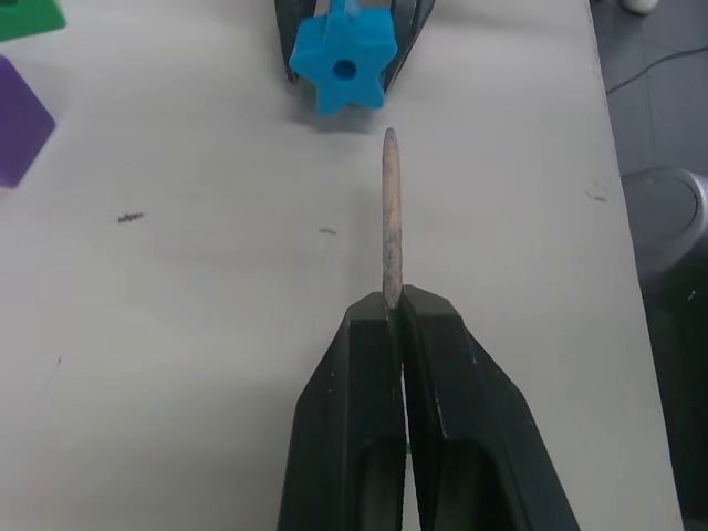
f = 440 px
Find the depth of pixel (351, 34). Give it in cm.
12.5 cm
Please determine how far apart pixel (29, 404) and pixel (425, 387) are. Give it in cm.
10.0 cm
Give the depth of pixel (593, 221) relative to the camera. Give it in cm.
14.2 cm
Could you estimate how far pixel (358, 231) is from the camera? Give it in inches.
5.2 in
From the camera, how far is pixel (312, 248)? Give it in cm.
12.8 cm
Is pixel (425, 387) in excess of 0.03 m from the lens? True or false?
true
